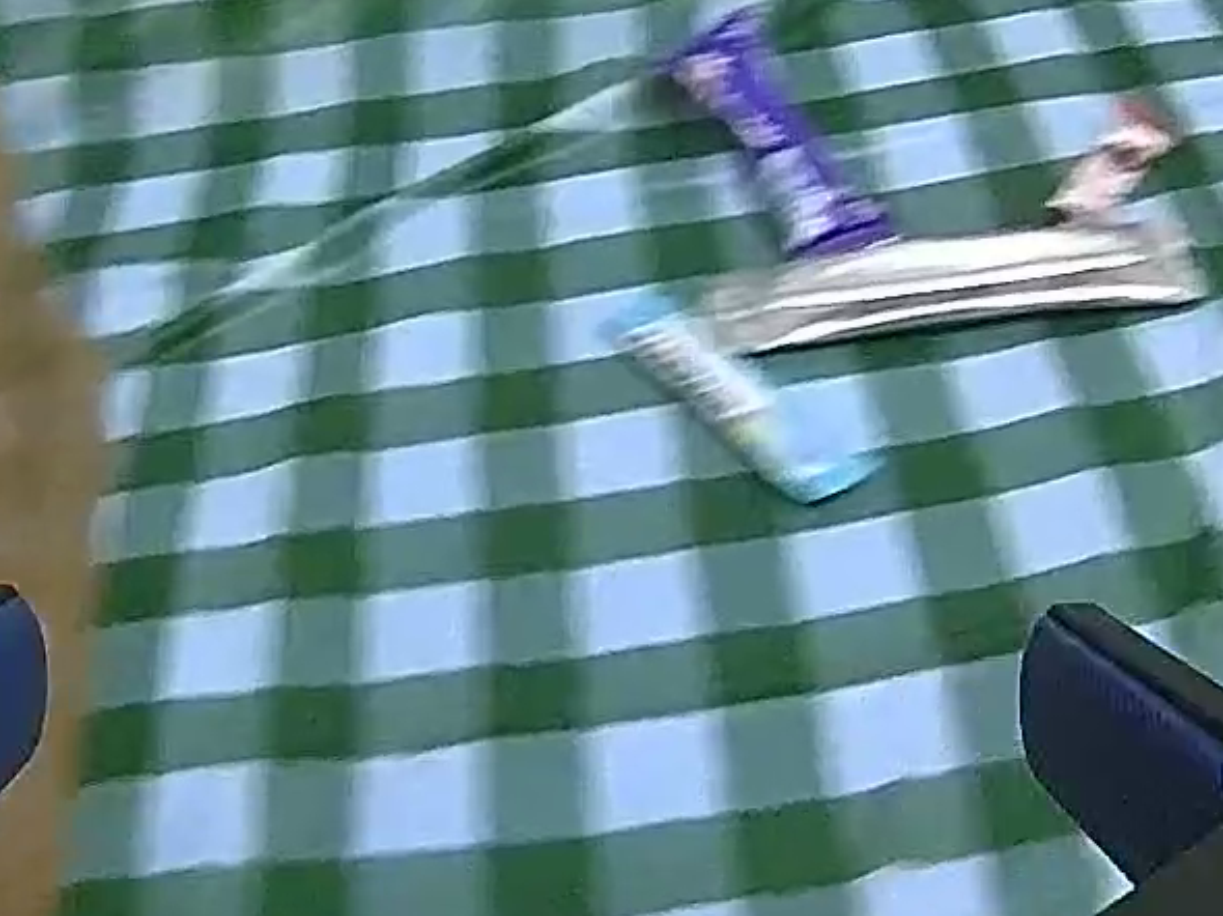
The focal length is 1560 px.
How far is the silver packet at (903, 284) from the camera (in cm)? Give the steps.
True span ≈ 16.2 cm
Edges: (703, 308), (1191, 252)
Span in the image = √((1191 − 703)² + (308 − 252)²) = 491 px
Distance from the camera = focal length × true span ÷ span in the image = 1560 × 16.2 ÷ 491 = 51.5 cm
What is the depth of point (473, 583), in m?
0.43
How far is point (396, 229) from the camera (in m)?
0.56
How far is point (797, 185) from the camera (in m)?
0.51
